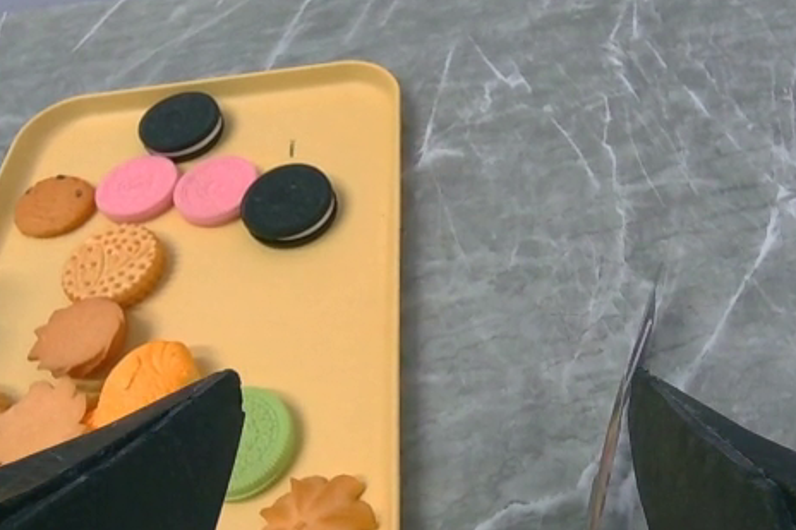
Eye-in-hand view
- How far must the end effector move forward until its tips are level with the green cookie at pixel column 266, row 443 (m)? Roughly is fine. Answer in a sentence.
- In the pointing direction, the distance still to close between the jaws and the green cookie at pixel column 266, row 443 is 0.04 meters.
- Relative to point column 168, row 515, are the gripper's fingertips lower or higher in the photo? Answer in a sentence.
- In the photo, the gripper's fingertips appear higher than point column 168, row 515.
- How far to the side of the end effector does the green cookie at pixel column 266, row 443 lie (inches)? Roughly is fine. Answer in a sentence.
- I need to move sideways to line up with the green cookie at pixel column 266, row 443, and the move is 3 inches to the left.
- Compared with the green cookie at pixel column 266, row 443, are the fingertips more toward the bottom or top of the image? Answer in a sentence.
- The fingertips are closer to the top edge than the green cookie at pixel column 266, row 443.
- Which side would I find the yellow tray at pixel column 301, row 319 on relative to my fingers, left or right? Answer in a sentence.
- The yellow tray at pixel column 301, row 319 lies to the gripper's left.
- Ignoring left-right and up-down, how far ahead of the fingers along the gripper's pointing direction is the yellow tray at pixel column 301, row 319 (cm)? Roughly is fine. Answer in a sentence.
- In the pointing direction, the distance still to close between the jaws and the yellow tray at pixel column 301, row 319 is 10 centimeters.
